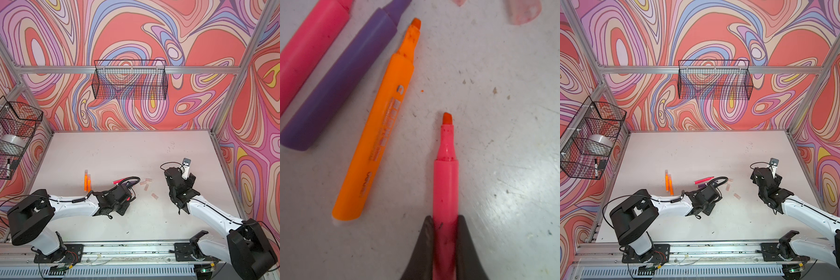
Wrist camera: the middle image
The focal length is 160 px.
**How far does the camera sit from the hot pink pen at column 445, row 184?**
roughly 8.8 centimeters

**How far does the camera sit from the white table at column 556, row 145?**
roughly 9.8 centimeters

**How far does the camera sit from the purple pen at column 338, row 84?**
roughly 9.3 centimeters

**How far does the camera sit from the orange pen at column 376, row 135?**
roughly 8.8 centimeters

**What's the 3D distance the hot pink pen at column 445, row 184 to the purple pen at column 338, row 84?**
roughly 8.4 centimeters

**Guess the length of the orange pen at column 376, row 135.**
roughly 11.8 centimeters

